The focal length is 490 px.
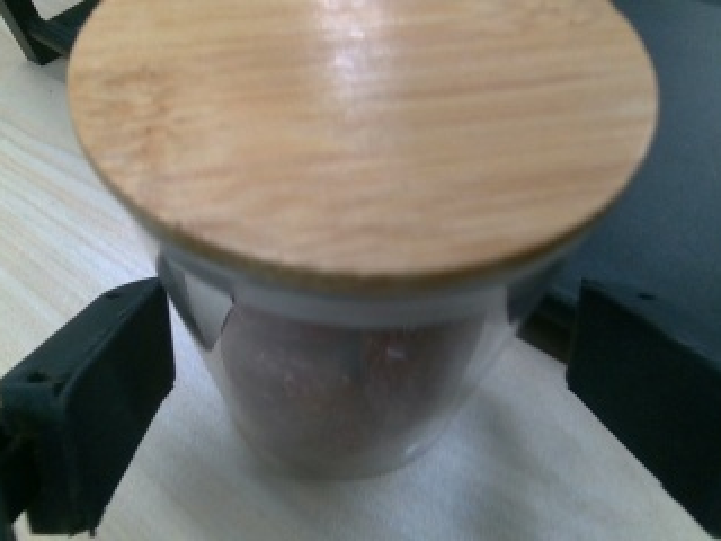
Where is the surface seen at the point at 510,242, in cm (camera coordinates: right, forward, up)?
(1.3, 4.5, 0.3)

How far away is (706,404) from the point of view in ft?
0.216

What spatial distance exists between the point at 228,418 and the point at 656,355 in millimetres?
90

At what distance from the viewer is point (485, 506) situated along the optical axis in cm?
11.1

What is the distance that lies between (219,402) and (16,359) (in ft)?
0.184

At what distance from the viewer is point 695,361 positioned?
67 mm

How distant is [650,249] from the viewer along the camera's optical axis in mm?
145

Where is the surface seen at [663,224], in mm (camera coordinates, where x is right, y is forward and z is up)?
(89, 150, 14)

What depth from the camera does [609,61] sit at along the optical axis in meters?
0.060

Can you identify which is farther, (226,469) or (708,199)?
(708,199)

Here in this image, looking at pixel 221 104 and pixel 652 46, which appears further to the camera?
pixel 652 46

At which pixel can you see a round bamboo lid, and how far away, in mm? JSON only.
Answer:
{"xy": [361, 127], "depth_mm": 51}

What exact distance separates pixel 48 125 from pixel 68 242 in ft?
0.193

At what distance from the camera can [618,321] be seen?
0.080 meters

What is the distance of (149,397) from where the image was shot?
84mm

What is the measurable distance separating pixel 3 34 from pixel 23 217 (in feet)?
0.368

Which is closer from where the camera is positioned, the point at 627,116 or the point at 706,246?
the point at 627,116

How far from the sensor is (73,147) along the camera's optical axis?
0.166m
